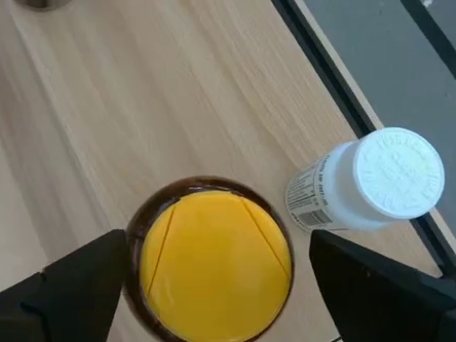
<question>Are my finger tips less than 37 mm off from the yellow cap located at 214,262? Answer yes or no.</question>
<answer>yes</answer>
